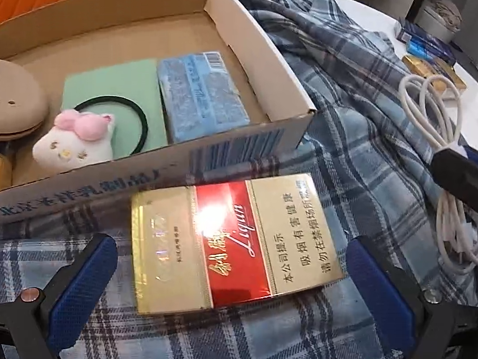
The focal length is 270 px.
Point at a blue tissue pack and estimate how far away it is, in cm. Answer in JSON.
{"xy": [200, 101], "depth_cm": 14.7}
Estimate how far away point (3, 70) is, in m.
0.137
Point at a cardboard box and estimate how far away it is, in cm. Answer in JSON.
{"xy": [254, 29], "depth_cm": 17.3}
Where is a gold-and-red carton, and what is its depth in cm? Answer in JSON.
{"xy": [231, 248], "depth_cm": 10.7}
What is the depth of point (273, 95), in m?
0.166
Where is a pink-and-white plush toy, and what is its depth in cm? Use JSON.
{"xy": [78, 141], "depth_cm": 11.8}
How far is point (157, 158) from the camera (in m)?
0.115
